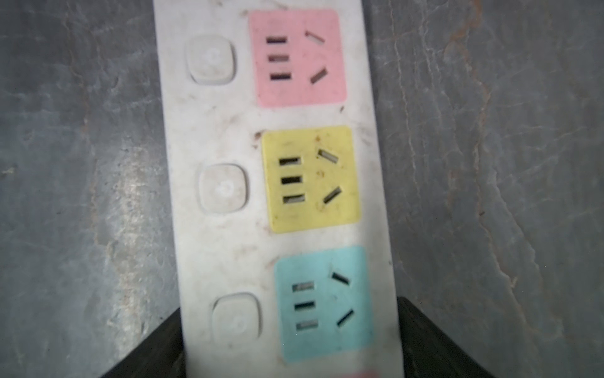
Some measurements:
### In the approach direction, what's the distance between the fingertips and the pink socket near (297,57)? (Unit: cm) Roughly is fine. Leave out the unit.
3

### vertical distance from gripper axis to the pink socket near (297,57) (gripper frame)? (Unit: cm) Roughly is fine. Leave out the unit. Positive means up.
+9

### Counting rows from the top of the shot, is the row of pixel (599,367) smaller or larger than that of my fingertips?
larger

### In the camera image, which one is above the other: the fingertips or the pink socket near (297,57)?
the pink socket near (297,57)

